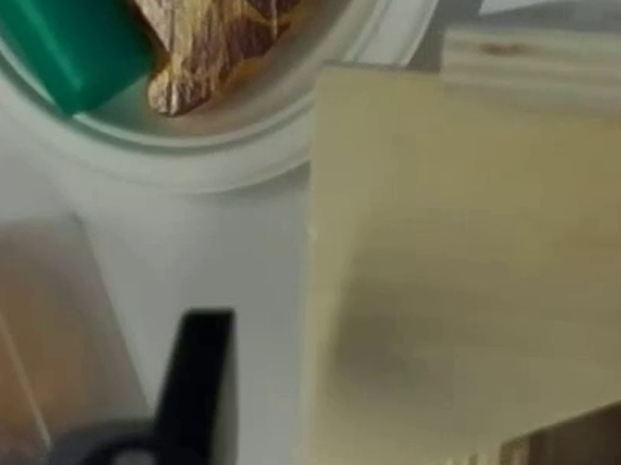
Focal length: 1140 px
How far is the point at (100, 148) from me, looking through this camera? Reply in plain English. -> The distance from the camera to the point at (100, 148) is 31 centimeters.
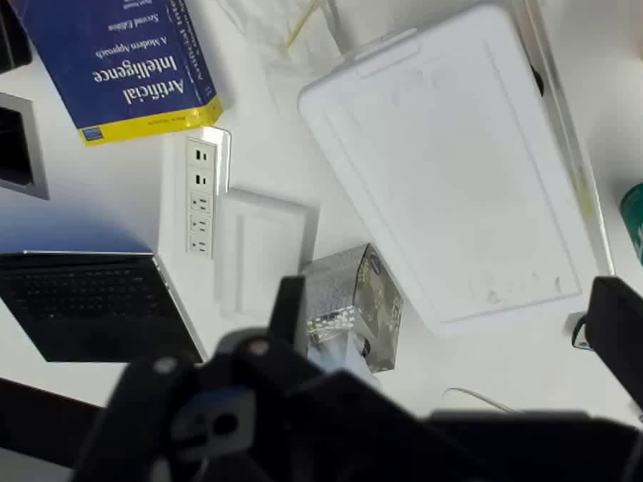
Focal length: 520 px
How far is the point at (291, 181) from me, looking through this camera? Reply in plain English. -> The distance from the camera to the point at (291, 181) is 70 centimeters.
